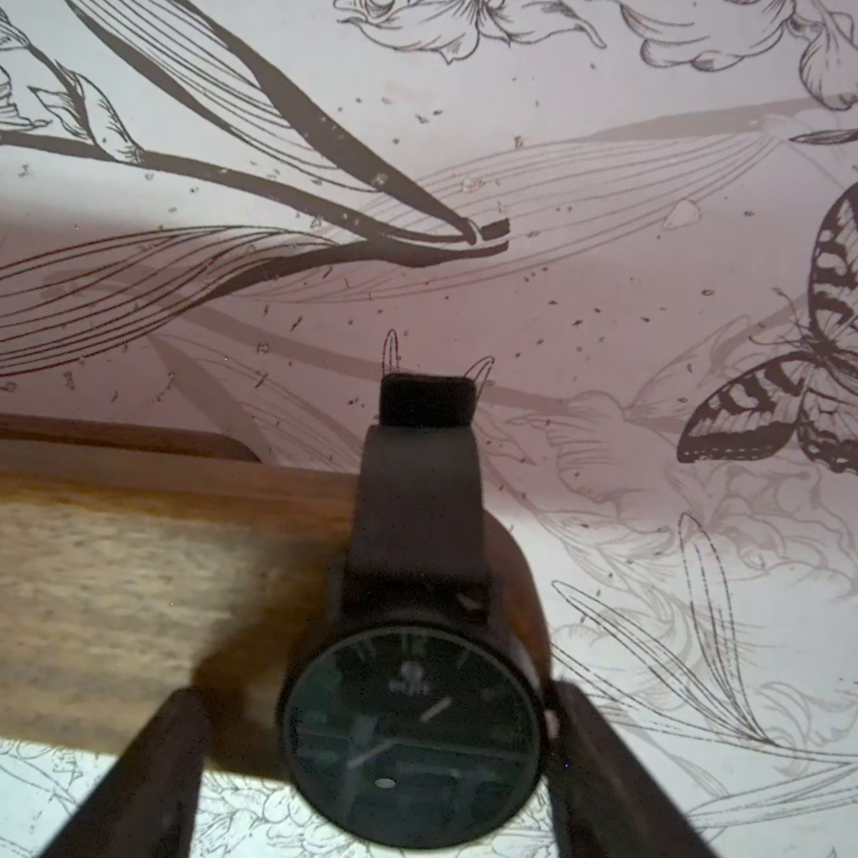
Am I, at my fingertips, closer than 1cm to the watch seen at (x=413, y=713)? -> No
